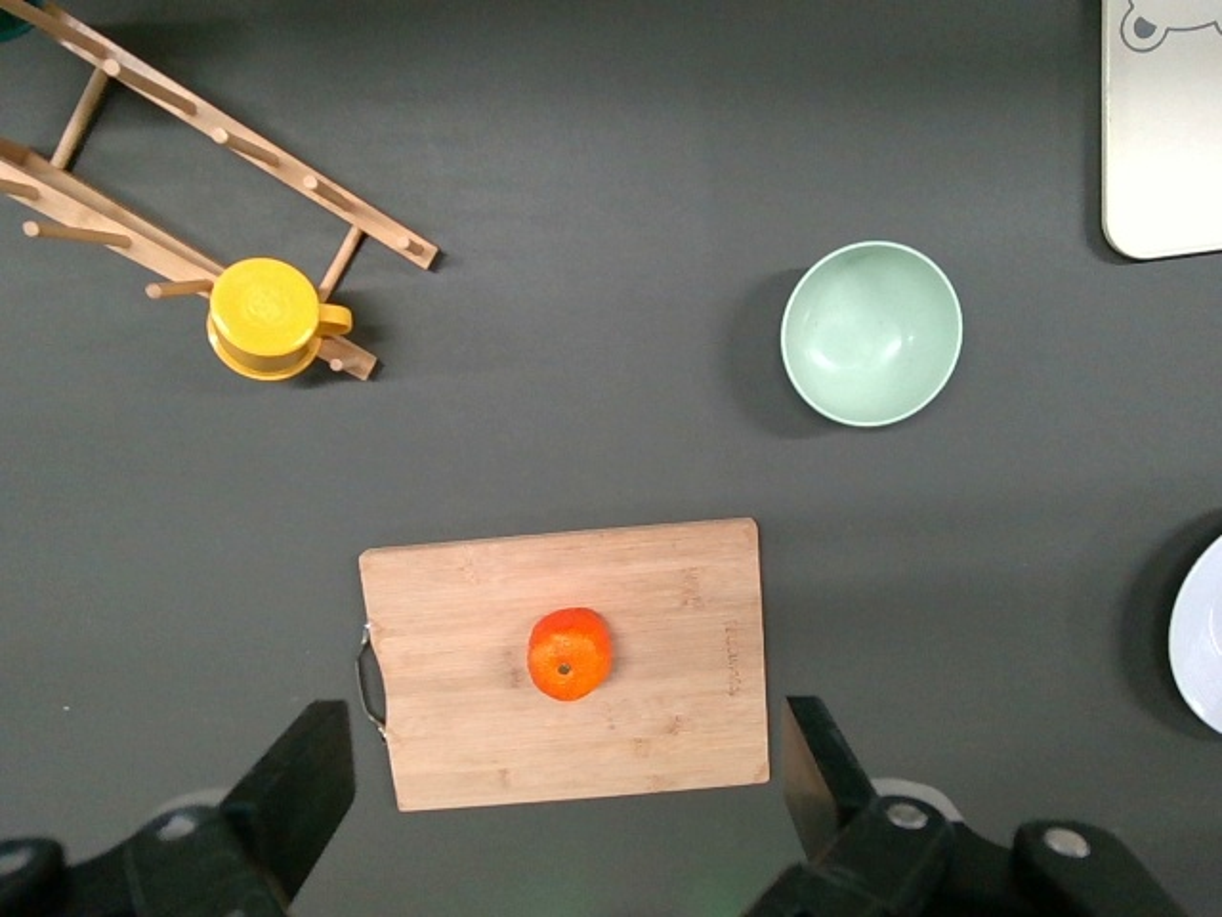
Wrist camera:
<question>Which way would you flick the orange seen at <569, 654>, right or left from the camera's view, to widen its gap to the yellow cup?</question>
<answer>right</answer>
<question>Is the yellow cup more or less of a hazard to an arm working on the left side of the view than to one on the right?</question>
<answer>more</answer>
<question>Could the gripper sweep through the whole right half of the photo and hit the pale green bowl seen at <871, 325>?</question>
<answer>yes</answer>
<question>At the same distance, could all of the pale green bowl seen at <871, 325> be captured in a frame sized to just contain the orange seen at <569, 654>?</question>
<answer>no</answer>
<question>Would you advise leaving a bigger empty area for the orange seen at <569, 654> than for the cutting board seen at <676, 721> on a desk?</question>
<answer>no</answer>
